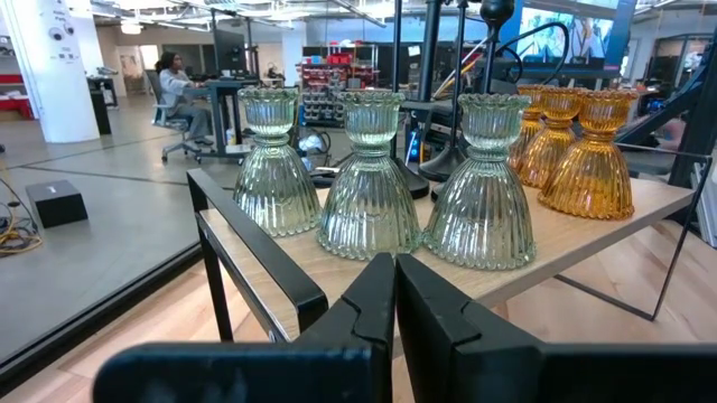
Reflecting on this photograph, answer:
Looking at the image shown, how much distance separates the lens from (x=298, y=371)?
0.116 ft

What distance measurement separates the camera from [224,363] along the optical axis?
3.5 cm

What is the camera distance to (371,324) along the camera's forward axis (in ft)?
0.21

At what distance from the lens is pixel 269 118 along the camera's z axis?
21.9cm

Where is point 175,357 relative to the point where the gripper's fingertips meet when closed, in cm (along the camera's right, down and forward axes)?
(-2.8, -0.4, -7.4)

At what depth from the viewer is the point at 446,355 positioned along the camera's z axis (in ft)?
0.20

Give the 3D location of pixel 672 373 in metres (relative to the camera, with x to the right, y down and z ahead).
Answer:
(0.031, 0.017, 0.036)

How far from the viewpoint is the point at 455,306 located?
0.236 ft

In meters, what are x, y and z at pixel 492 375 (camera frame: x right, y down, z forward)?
(0.016, 0.021, 0.045)

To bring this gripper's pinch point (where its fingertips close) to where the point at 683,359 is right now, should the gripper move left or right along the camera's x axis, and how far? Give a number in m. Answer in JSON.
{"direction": "right", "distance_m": 0.022}

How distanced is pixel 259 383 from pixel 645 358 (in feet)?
0.12

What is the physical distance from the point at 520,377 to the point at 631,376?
0.41 inches

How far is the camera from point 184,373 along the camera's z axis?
3.6 cm

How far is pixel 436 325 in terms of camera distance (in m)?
0.07

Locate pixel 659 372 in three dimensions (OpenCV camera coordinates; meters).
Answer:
(0.029, 0.017, 0.036)

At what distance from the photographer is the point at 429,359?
0.07m

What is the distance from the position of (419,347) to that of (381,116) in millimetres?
140

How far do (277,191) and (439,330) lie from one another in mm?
177
